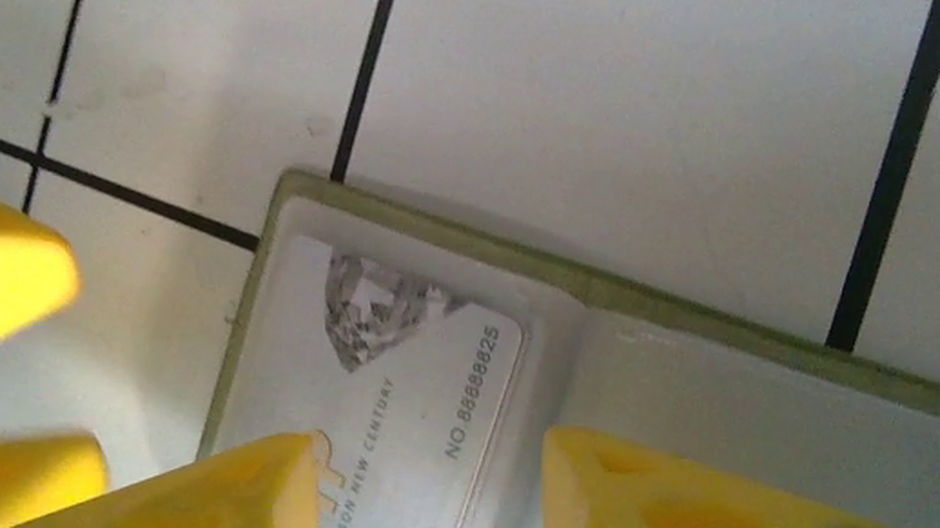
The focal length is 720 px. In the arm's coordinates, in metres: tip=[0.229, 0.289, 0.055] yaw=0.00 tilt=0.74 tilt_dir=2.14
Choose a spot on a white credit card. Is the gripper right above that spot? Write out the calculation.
White credit card: pixel (411, 361)
Spot straight below the gripper: (519, 426)
Error right in the picture: about -0.021 m
Error up in the picture: about 0.010 m
Picture right, in the arm's axes = (cos(yaw), sin(yaw)) = (cos(0.00), sin(0.00)) = (1.000, 0.000)
Picture up, in the arm's axes = (-sin(yaw), cos(yaw)) = (0.000, 1.000)
Move = error right * picture right + error up * picture up = -0.021 * (1.000, 0.000) + 0.010 * (0.000, 1.000) = (-0.021, 0.010) m
New position = tip + move = (0.229, 0.289) + (-0.021, 0.010) = (0.208, 0.299) m
Distance to move = sqrt((-0.021)^2 + 0.010^2) = 0.023 m
Lined up (within 0.02 m)? 0.023 >= 0.02, so no
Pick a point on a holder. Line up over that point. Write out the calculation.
Holder: pixel (429, 216)
Spot straight below the gripper: (519, 426)
Error right in the picture: about -0.020 m
Error up in the picture: about 0.039 m
Picture right, in the arm's axes = (cos(yaw), sin(yaw)) = (cos(0.00), sin(0.00)) = (1.000, 0.000)
Picture up, in the arm's axes = (-sin(yaw), cos(yaw)) = (0.000, 1.000)
Move = error right * picture right + error up * picture up = -0.020 * (1.000, 0.000) + 0.039 * (0.000, 1.000) = (-0.020, 0.039) m
New position = tip + move = (0.229, 0.289) + (-0.020, 0.039) = (0.209, 0.328) m
Distance to move = sqrt((-0.020)^2 + 0.039^2) = 0.044 m
Lined up before the move (within 0.02 m)? 0.044 >= 0.02, so no
